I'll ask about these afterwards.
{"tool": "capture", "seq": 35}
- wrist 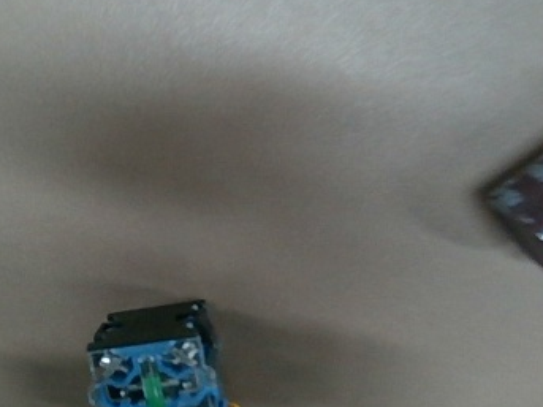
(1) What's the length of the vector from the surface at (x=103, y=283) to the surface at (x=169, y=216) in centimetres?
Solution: roughly 3.1 cm
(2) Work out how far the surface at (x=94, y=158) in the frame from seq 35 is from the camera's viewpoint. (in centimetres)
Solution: roughly 18.3 cm
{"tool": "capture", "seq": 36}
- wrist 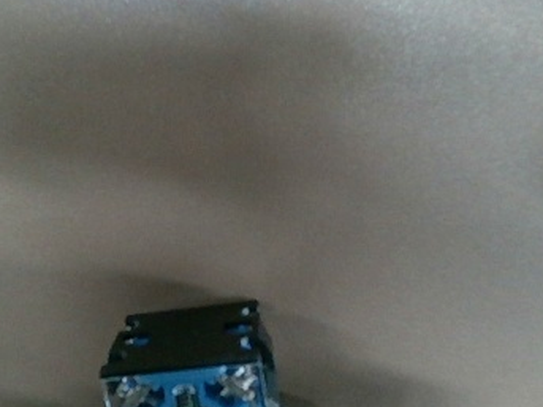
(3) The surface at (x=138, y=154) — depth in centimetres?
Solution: roughly 13.3 cm
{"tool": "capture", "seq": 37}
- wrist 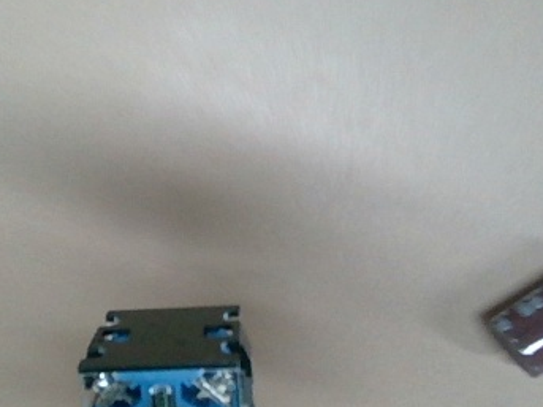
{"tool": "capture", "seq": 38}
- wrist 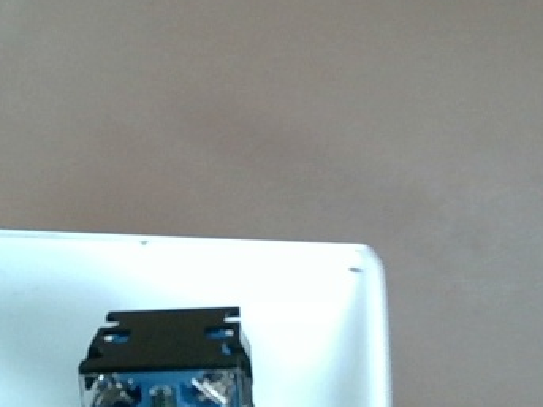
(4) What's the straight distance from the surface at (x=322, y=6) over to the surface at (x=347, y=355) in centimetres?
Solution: roughly 32.5 cm
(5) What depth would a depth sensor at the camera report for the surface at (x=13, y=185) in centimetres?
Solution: roughly 49.2 cm
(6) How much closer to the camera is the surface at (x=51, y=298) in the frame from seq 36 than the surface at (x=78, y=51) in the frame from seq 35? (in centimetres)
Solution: 3.4 cm
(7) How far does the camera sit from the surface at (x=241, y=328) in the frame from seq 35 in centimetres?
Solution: roughly 19.8 cm
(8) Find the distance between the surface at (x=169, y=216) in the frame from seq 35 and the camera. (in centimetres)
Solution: roughly 18.8 cm
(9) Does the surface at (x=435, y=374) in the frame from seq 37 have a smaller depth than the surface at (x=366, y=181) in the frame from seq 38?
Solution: yes
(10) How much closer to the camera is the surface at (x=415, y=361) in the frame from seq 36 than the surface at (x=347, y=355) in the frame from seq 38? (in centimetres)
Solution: 10.5 cm
